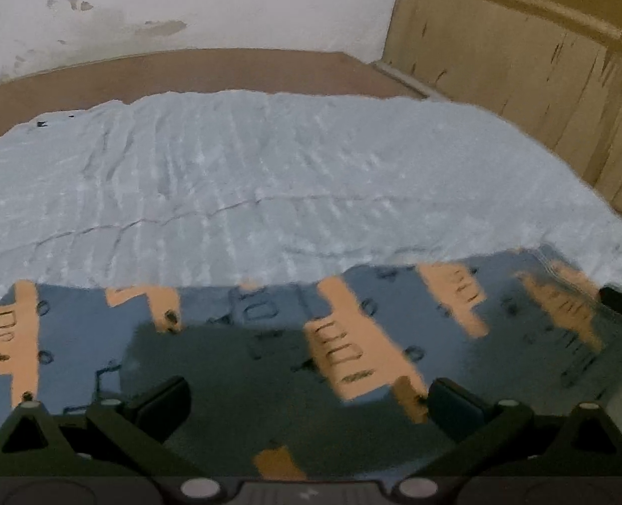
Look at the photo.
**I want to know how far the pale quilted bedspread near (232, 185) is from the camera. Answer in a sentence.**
The distance from the camera to the pale quilted bedspread near (232, 185) is 300 millimeters.

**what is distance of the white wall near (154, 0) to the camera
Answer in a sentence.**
The estimated depth of the white wall near (154, 0) from the camera is 883 millimeters.

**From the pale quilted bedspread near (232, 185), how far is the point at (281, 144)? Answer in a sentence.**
Measured in 3D, the distance from the pale quilted bedspread near (232, 185) to the point at (281, 144) is 86 millimeters.

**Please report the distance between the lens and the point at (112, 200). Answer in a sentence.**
Measured from the camera, the point at (112, 200) is 275 millimeters away.

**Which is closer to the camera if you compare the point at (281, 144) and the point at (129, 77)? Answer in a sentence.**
For the point at (281, 144) versus the point at (129, 77), closer to the camera is the point at (281, 144).

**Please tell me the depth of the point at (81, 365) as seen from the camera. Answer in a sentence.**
The depth at the point at (81, 365) is 155 millimeters.

